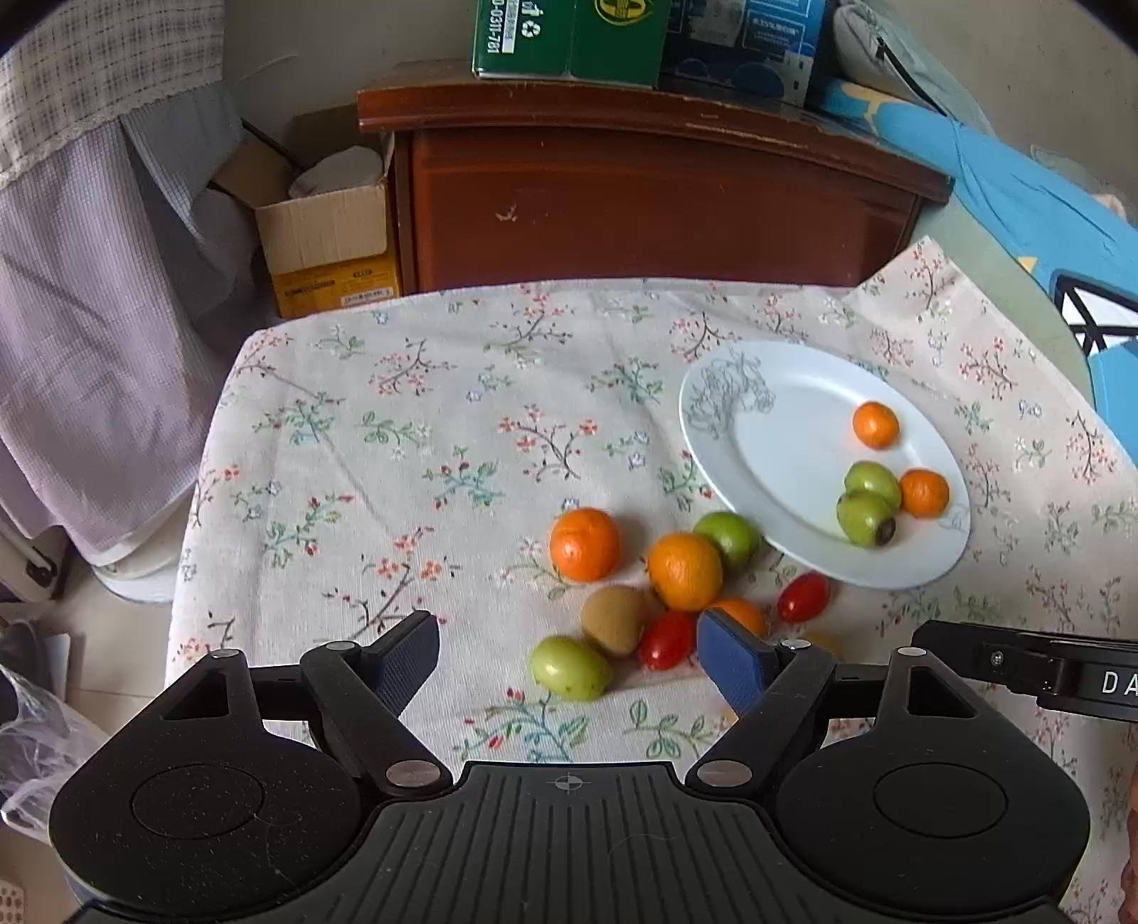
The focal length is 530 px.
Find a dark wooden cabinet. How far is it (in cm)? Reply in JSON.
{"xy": [640, 207], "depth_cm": 34.6}
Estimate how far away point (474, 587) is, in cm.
23.2
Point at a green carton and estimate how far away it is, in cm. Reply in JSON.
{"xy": [569, 35], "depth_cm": 23.1}
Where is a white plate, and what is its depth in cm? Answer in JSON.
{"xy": [774, 441], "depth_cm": 30.6}
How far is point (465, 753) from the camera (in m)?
0.182
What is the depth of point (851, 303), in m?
0.436
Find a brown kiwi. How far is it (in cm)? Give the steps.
Pixel: (614, 620)
Endpoints: (600, 647), (628, 585)
Apparent size = √((628 - 600)² + (647 - 585)²) = 68 px
Real size ≈ 2.7 cm
Depth = focal length × real size / apparent size = 530 × 2.7 / 68 = 21.0 cm
